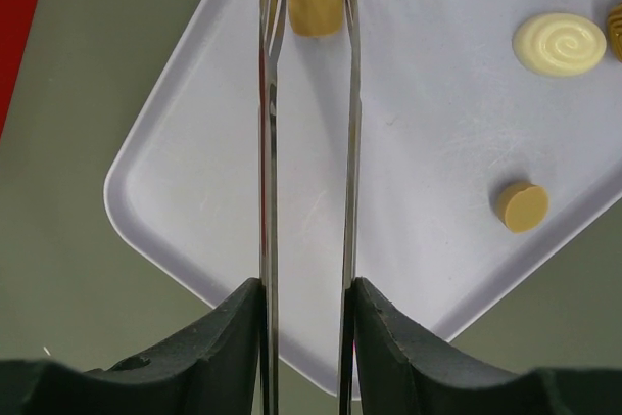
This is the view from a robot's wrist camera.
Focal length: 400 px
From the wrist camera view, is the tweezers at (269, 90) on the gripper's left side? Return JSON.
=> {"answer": true}
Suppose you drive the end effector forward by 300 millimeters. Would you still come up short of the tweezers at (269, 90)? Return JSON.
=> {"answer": false}
